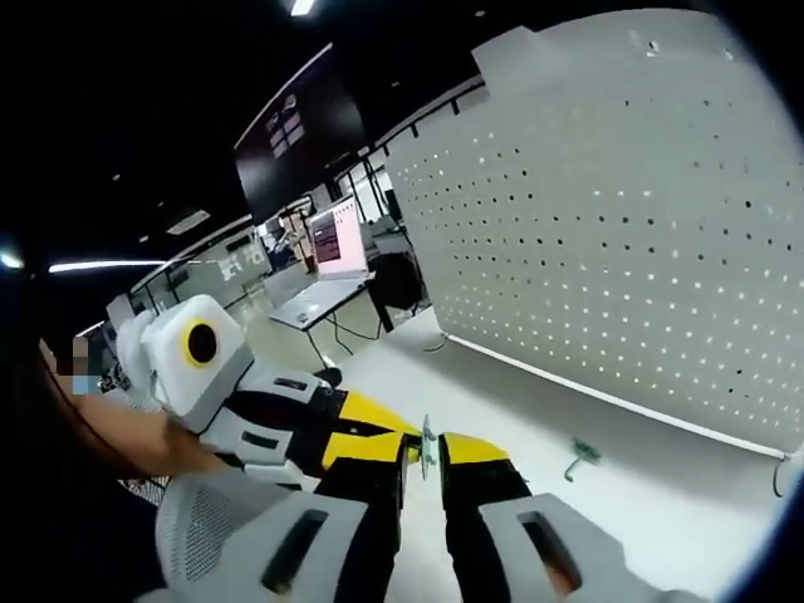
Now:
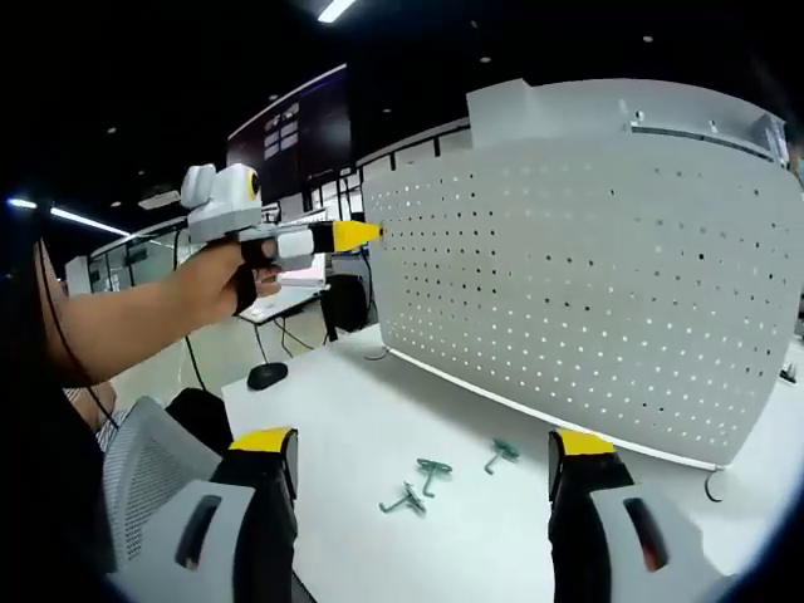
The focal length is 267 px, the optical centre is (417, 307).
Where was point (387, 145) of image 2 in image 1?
[404, 118]
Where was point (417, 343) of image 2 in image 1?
[479, 328]
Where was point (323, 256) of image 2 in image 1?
[361, 244]
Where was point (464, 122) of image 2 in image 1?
[476, 80]
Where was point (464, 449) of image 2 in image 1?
[544, 452]
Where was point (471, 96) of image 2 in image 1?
[477, 51]
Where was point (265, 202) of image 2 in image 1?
[289, 201]
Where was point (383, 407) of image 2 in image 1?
[450, 409]
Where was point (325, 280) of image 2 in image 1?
[369, 268]
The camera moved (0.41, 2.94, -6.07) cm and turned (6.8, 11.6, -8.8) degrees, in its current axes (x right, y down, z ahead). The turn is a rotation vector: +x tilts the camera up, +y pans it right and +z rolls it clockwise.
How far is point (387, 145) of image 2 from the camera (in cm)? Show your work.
Match in image 1: (404, 118)
Lens distortion: too large to triangulate
Depth ~ 408.3 cm
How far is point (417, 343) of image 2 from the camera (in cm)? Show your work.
Match in image 1: (479, 328)
Lens distortion: small
Corrected for the turn = (479, 328) rotated by (-6.8, -11.6, 8.8) degrees = (418, 365)
Shift in y = 365 - 343 = 22 px
Pixels from centre = 365 - 307 = 58 px
Depth = (focal length * move down - pixels from centre * move ahead) / shift = (267 * 2.94 - 58 * (-6.07)) / 22 = (784.98 - (-352.06)) / 22 = 1137.04 / 22 = 51.7 cm
